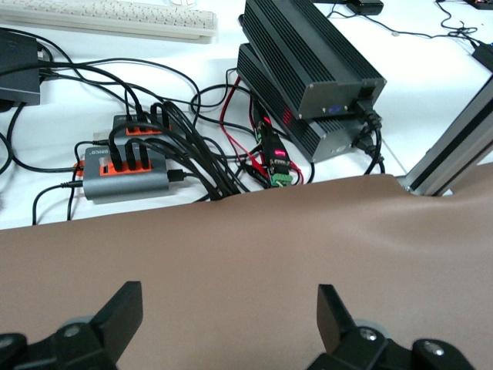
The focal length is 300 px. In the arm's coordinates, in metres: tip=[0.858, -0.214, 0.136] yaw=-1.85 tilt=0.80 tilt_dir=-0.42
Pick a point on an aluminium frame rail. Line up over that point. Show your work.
Aluminium frame rail: pixel (454, 150)
Where the gripper would land: (217, 353)
Error right in the picture ≈ 0.264 m
Error up in the picture ≈ 0.201 m
Picture right, in the arm's axes = (cos(yaw), sin(yaw)) = (cos(-1.85), sin(-1.85)) = (-0.276, -0.961)
Picture up, in the arm's axes = (-sin(yaw), cos(yaw)) = (0.961, -0.276)
Move = error right × picture right + error up × picture up = 0.264 × (-0.276, -0.961) + 0.201 × (0.961, -0.276) = (0.120, -0.309) m
Target = tip + move = (0.858, -0.214) + (0.120, -0.309) = (0.978, -0.523) m
Distance to move = √(0.120² + (-0.309)²) = 0.331 m
Lined up before moving (within 0.02 m)? 0.331 ≥ 0.02, so no
